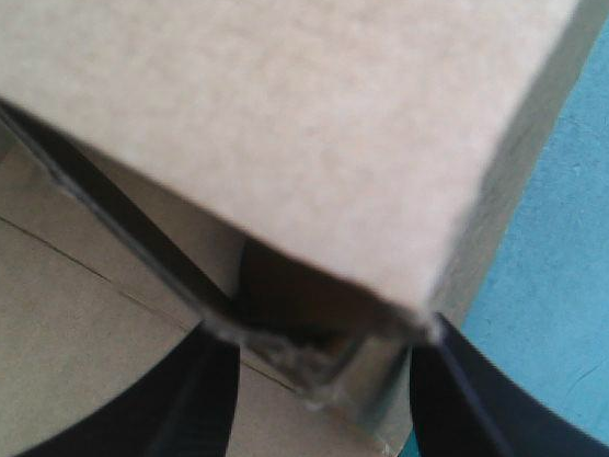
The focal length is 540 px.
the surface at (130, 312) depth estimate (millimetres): 266
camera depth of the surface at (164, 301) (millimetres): 263
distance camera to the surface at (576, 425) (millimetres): 220
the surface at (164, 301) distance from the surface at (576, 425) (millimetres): 186
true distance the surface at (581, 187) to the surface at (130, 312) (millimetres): 218
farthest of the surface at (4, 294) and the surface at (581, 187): surface at (4, 294)
